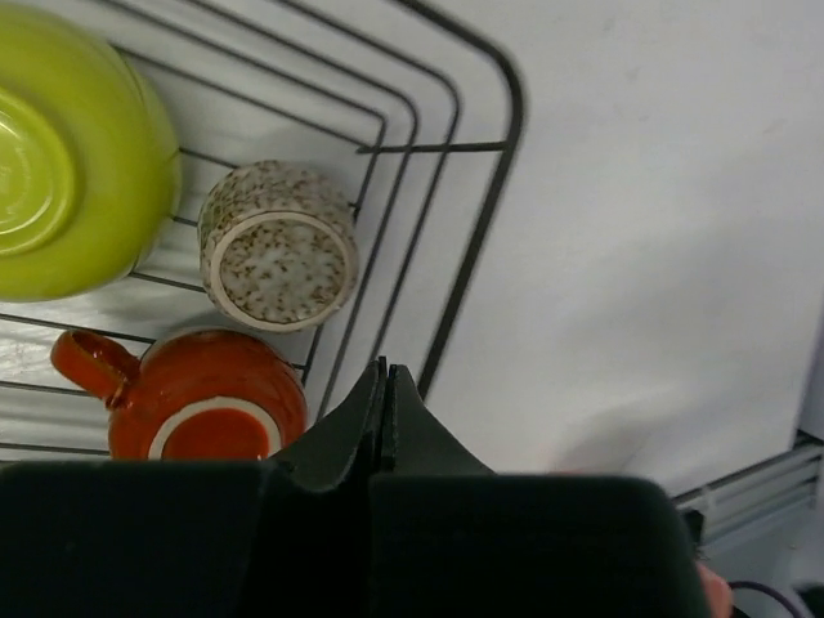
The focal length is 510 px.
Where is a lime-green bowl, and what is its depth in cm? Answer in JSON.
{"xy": [90, 160], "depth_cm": 16.1}
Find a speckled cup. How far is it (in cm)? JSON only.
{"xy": [276, 225], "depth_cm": 20.3}
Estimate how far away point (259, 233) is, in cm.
20.2
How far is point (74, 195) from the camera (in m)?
0.159
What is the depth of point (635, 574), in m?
0.029
